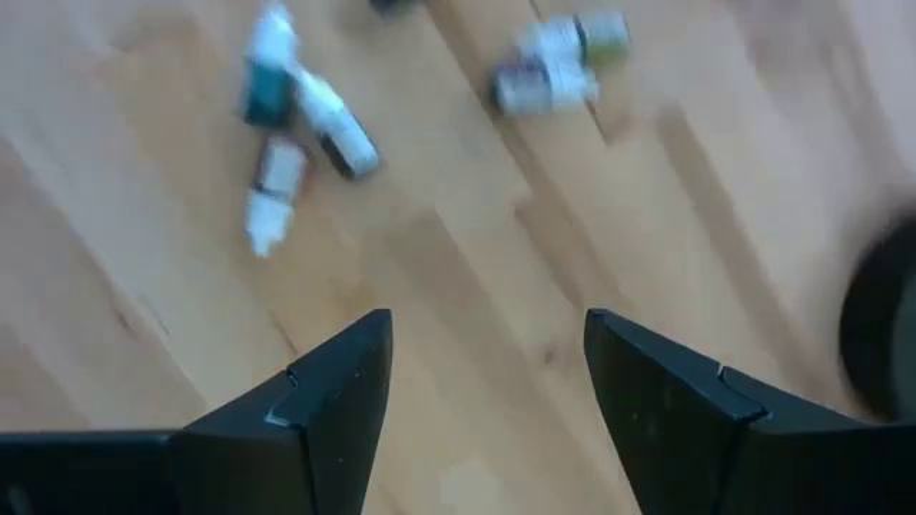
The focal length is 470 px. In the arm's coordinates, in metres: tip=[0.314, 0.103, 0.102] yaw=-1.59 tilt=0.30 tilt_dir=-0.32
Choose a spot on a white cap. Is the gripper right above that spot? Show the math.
White cap: pixel (268, 209)
Going straight down, the gripper lands at: (457, 279)
Error right in the picture ≈ -0.080 m
Error up in the picture ≈ 0.032 m
Picture right, in the arm's axes = (cos(yaw), sin(yaw)) = (cos(-1.59), sin(-1.59)) = (-0.019, -1.000)
Picture up, in the arm's axes = (-sin(yaw), cos(yaw)) = (1.000, -0.019)
Move = error right × picture right + error up × picture up = -0.080 × (-0.019, -1.000) + 0.032 × (1.000, -0.019) = (0.034, 0.079) m
Target = tip + move = (0.314, 0.103) + (0.034, 0.079) = (0.348, 0.182) m
Length of the move = √(0.034² + 0.079²) = 0.086 m
Lined up (within 0.02 m)? 0.086 ≥ 0.02, so no
